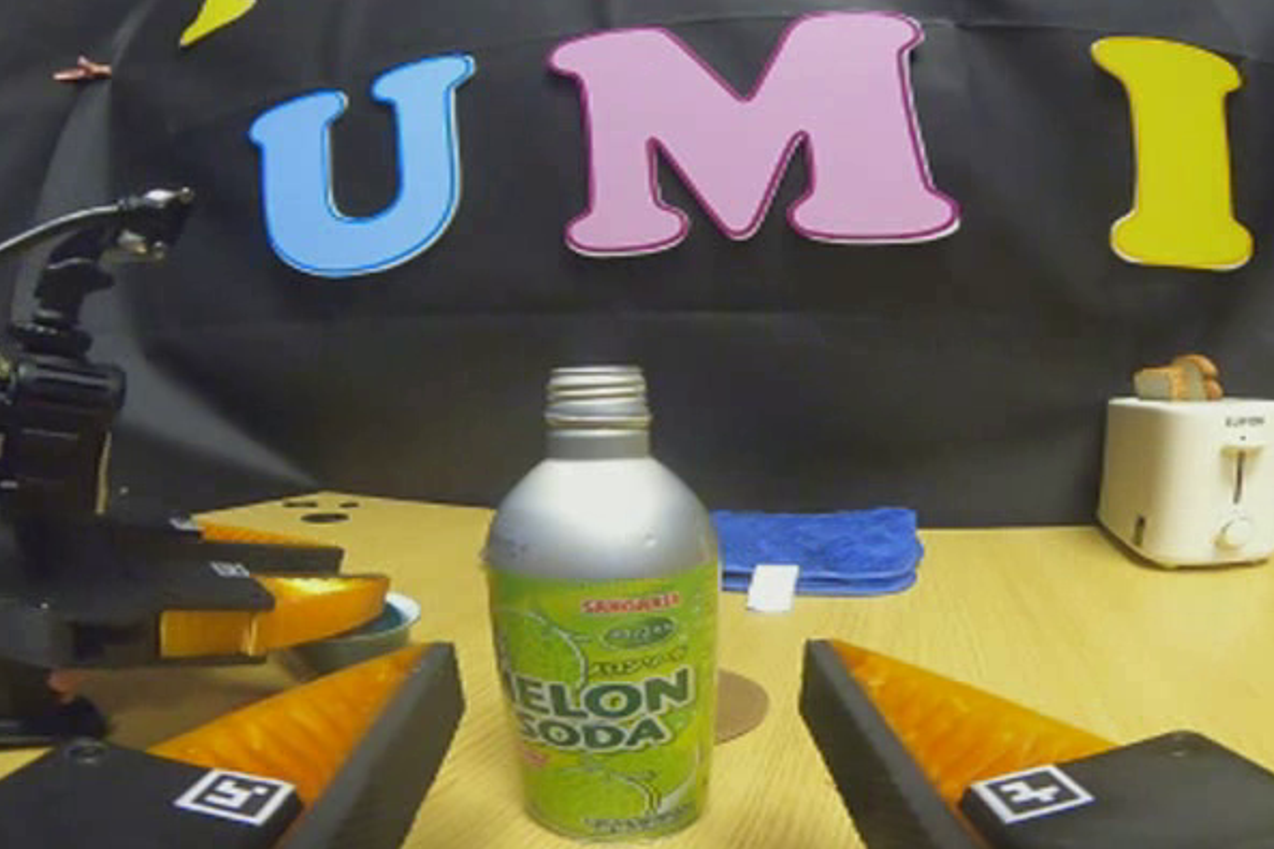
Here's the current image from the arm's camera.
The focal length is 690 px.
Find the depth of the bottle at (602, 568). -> About 16.7 centimeters from the camera.
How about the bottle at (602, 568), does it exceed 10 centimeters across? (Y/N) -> N.
